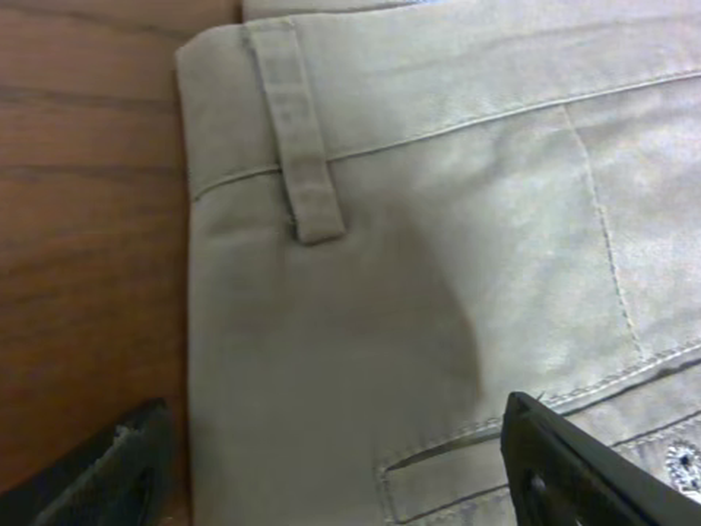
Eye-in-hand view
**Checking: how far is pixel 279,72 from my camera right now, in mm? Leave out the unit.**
111

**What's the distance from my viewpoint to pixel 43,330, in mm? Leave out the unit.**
89

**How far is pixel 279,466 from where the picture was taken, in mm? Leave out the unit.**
94

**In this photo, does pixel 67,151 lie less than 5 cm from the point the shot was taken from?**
no

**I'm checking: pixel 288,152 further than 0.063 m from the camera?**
yes

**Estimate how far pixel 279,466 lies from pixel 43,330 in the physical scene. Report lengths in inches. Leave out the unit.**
2.1

